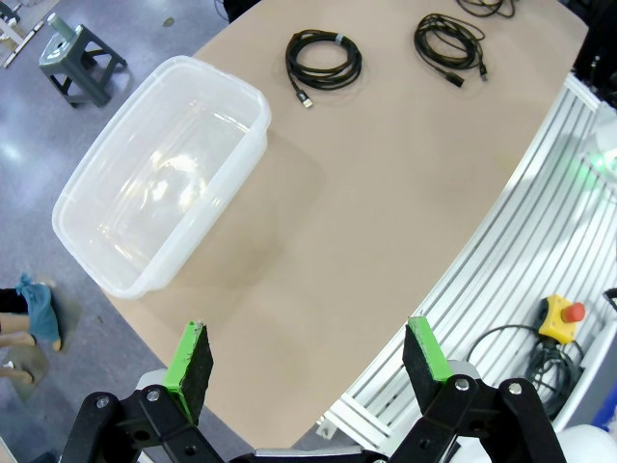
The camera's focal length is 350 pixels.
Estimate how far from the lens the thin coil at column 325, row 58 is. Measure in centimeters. 57.3 cm
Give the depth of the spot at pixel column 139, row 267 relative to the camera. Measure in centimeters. 50.7 cm
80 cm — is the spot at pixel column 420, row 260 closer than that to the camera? yes
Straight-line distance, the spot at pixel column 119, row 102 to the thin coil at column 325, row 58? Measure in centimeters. 157.8 cm
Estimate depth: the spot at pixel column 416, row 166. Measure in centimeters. 52.2 cm
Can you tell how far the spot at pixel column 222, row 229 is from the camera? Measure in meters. 0.525 m
